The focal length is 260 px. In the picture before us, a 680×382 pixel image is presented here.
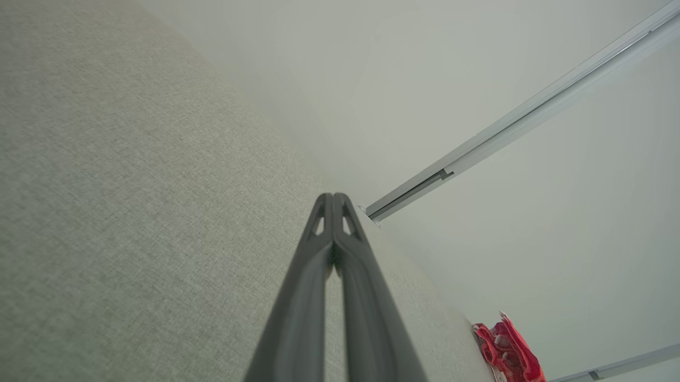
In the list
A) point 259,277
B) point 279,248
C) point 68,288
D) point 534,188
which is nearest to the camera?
point 68,288

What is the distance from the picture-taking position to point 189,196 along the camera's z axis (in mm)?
206

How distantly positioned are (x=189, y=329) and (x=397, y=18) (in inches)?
24.95

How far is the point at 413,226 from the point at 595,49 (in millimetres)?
582

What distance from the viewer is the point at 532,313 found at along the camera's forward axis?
0.854 metres

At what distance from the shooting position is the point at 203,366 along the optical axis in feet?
0.489

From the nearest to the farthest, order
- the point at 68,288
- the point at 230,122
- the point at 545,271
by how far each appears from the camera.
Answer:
1. the point at 68,288
2. the point at 230,122
3. the point at 545,271

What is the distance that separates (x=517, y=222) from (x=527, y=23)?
49.7 cm

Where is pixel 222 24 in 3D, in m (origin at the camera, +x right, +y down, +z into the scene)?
(-0.284, -0.383, 0.606)

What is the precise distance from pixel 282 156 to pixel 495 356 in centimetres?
53.2

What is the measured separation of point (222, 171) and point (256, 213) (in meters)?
0.052

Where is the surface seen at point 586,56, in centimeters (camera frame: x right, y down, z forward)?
(52.3, -27.4, 52.7)

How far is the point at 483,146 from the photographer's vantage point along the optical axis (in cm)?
64.3

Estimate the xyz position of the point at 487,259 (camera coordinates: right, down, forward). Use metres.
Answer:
(0.447, 0.230, 0.786)

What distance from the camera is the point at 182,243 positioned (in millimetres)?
180

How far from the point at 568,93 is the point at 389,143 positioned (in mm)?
412

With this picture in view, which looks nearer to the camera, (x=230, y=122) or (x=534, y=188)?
(x=230, y=122)

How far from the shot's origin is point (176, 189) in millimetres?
200

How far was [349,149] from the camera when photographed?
0.696 metres

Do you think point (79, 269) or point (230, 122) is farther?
point (230, 122)

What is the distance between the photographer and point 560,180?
0.645 m

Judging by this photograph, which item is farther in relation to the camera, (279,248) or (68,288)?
(279,248)

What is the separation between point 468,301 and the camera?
873 mm
